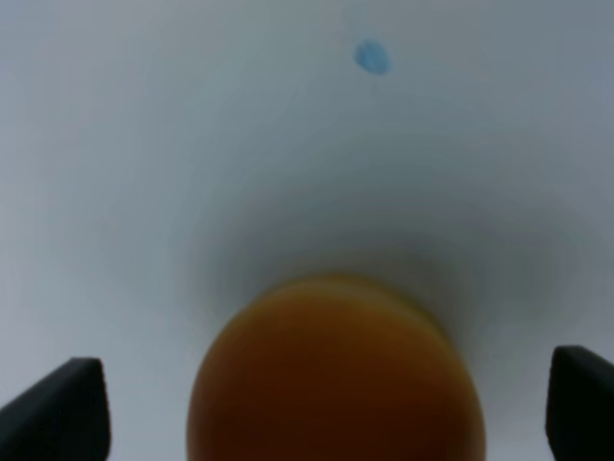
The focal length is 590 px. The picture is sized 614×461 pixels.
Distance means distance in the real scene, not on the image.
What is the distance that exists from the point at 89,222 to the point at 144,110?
3.3cm

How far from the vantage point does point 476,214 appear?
0.474 feet

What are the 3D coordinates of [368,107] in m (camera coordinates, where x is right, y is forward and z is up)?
(0.015, 0.141, 0.030)

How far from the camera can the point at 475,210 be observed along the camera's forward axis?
0.14 meters

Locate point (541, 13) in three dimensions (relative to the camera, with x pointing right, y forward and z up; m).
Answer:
(0.052, 0.132, 0.048)

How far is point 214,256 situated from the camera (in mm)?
154

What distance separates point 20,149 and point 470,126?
0.11 meters

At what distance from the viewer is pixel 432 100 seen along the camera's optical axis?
13.9cm

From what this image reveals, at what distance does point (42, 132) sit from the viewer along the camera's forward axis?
0.15m

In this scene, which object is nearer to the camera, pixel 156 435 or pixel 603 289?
pixel 603 289

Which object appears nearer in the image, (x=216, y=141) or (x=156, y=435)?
(x=216, y=141)

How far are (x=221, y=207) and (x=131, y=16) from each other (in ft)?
0.16

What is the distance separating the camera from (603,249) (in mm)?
143

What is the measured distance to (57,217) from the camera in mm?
155

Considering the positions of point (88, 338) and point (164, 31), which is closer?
point (164, 31)

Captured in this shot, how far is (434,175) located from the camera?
0.14m

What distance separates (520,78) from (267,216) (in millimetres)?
68

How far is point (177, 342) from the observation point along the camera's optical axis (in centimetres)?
16.1

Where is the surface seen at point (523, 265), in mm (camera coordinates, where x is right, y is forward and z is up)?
(53, 146, -9)

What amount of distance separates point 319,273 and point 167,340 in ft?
0.15

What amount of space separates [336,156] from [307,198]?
0.01 meters
